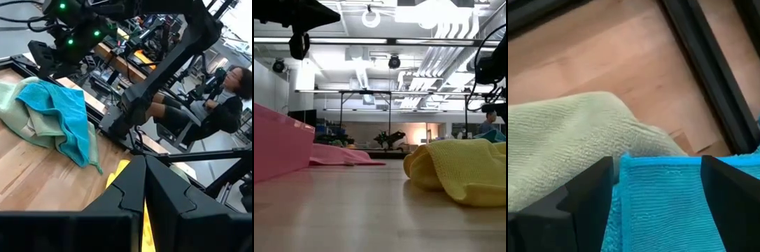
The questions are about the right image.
Check whether the point at (557, 90) lies at a greater depth than the point at (660, 196). Reply YES or NO.
YES
Determine whether the pale green towel at (522, 146) is located at a distance greater than 6 centimeters from the camera. Reply YES or NO.
YES
Can you tell me whether the point at (711, 79) or the point at (647, 215) is closer to the camera? Reply in plain English.
Weighing the point at (711, 79) against the point at (647, 215) for camera distance, the nearer is the point at (647, 215).
Between the point at (520, 23) and the pale green towel at (522, 146), how far is it? Reply in plain English.
The direct distance between the pale green towel at (522, 146) and the point at (520, 23) works out to 9.0 centimeters.
depth of the point at (640, 90)
Reply in plain English.
From the viewpoint of this photo, the point at (640, 90) is 17.8 centimeters away.
What's the z-distance of the point at (520, 23) from the camera? Reply in plain English.
The point at (520, 23) sits 16.5 centimeters from the camera.
What's the range from the camera to the point at (736, 97)? Reply in plain English.
The point at (736, 97) lies at roughly 16.9 centimeters from the camera.
